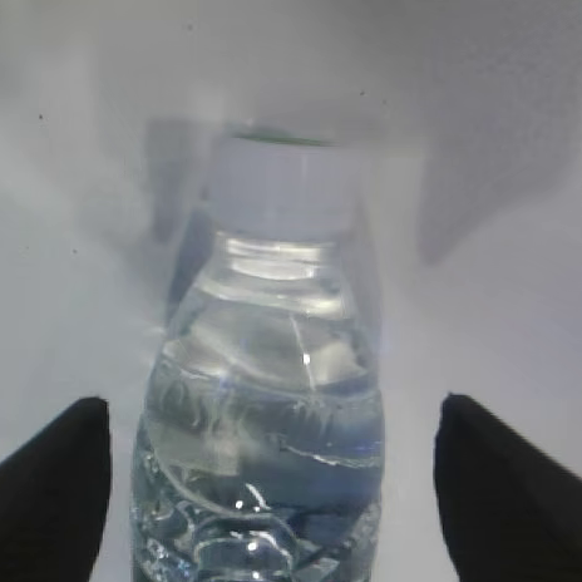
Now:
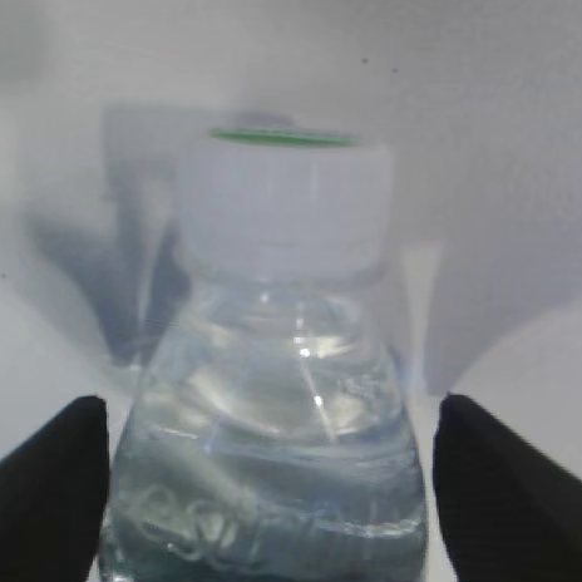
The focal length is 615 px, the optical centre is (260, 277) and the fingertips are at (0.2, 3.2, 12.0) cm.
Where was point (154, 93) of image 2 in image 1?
[189, 110]
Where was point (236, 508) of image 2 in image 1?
[240, 447]
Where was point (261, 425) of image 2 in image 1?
[260, 372]
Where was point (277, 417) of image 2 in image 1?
[273, 364]
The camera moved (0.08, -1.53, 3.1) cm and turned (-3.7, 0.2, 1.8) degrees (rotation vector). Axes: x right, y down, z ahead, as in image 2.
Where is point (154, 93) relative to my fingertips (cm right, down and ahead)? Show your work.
In image 1: (189, 110)
Lens distortion: small
Corrected for the turn = (189, 110) rotated by (3.7, -0.2, -1.8) degrees = (179, 69)
Shift in x = 179 - 154 = 25 px
Pixels from centre = 179 - 260 = -81 px
Depth = (focal length * move right - pixels from centre * move ahead) / shift = (615 * 0.08 - (-81) * 3.1) / 25 = (49.2 - (-251.1)) / 25 = 300.3 / 25 = 12.0 cm
Right of the camera = (x - centre x) * depth / focal length = (154 - 260) * 12.0 / 615 = -2.1 cm
Down from the camera = (y - centre y) * depth / focal length = (93 - 277) * 12.0 / 615 = -3.6 cm
From the fingertips = (right, down, depth) - fingertips = (-2.1, -3.6, 12.0) - (0.2, 3.2, 12.0) = (-2.3, -6.8, 0.0) cm
Between the fingers? no
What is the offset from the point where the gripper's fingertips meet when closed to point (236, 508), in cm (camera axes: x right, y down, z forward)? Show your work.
In image 1: (240, 447)
Lens distortion: small
Corrected for the turn = (240, 447) rotated by (3.7, -0.2, -1.8) degrees = (243, 406)
Shift in y = 406 - 508 = -102 px
Pixels from centre = 406 - 277 = 129 px
Depth = (focal length * move down - pixels from centre * move ahead) / shift = (615 * (-1.53) - 129 * 3.1) / (-102) = (-940.95 - 399.9) / (-102) = -1340.85 / (-102) = 13.1 cm
Right of the camera = (x - centre x) * depth / focal length = (236 - 260) * 13.1 / 615 = -0.5 cm
Down from the camera = (y - centre y) * depth / focal length = (508 - 277) * 13.1 / 615 = 4.9 cm
From the fingertips = (right, down, depth) - fingertips = (-0.5, 4.9, 13.1) - (0.2, 3.2, 12.0) = (-0.7, 1.7, 1.1) cm
Between the fingers? no
